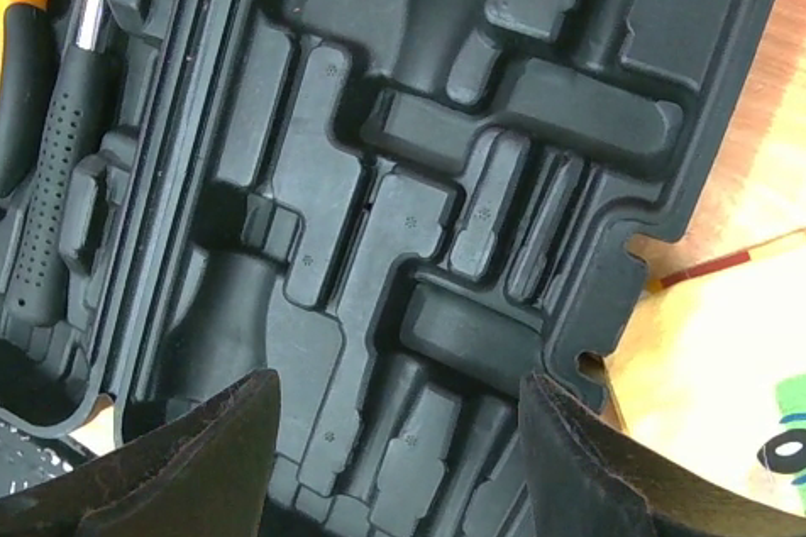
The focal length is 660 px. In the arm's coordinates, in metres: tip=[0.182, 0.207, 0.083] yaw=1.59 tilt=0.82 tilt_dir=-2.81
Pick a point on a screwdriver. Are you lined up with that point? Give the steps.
Screwdriver: at (36, 297)
Where the gripper would land, going straight down: (464, 347)
Offset right in the picture ≈ -0.165 m
Offset up in the picture ≈ 0.011 m
Picture right, in the arm's axes = (cos(yaw), sin(yaw)) = (cos(1.59), sin(1.59)) = (-0.019, 1.000)
Picture up, in the arm's axes = (-sin(yaw), cos(yaw)) = (-1.000, -0.019)
Move = offset right × picture right + offset up × picture up = -0.165 × (-0.019, 1.000) + 0.011 × (-1.000, -0.019) = (-0.008, -0.165) m
New position = tip + move = (0.182, 0.207) + (-0.008, -0.165) = (0.174, 0.042) m
Distance to move = √((-0.008)² + (-0.165)²) = 0.165 m
Lined up (within 0.02 m)? 0.165 ≥ 0.02, so no
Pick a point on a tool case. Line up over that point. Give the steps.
Tool case: at (398, 124)
Where the gripper would land, going straight down: (464, 347)
Offset right in the picture ≈ -0.023 m
Offset up in the picture ≈ 0.069 m
Picture right, in the arm's axes = (cos(yaw), sin(yaw)) = (cos(1.59), sin(1.59)) = (-0.019, 1.000)
Picture up, in the arm's axes = (-sin(yaw), cos(yaw)) = (-1.000, -0.019)
Move = offset right × picture right + offset up × picture up = -0.023 × (-0.019, 1.000) + 0.069 × (-1.000, -0.019) = (-0.069, -0.024) m
New position = tip + move = (0.182, 0.207) + (-0.069, -0.024) = (0.113, 0.183) m
Distance to move = √((-0.069)² + (-0.024)²) = 0.073 m
Lined up before the move (within 0.02 m)? 0.073 ≥ 0.02, so no
